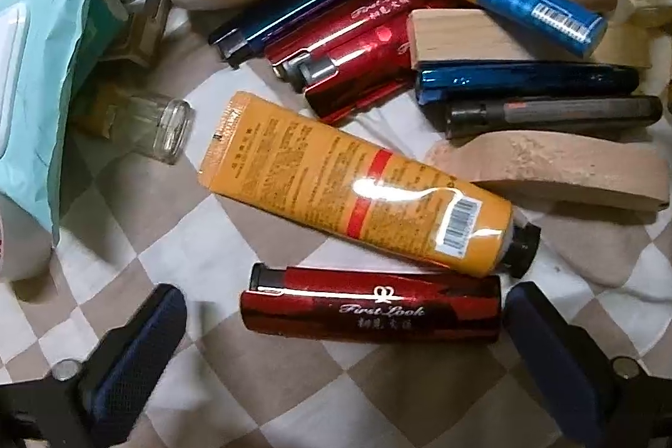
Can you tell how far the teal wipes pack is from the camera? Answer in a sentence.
The teal wipes pack sits 9.8 centimeters from the camera.
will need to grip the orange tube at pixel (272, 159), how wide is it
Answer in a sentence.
In reality, the orange tube at pixel (272, 159) is 2.8 centimeters wide.
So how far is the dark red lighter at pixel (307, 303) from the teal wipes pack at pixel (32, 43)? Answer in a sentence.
From the dark red lighter at pixel (307, 303) to the teal wipes pack at pixel (32, 43) it is 13.2 centimeters.
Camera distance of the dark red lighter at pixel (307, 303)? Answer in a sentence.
From where the picture was taken, the dark red lighter at pixel (307, 303) is about 11.0 centimeters away.
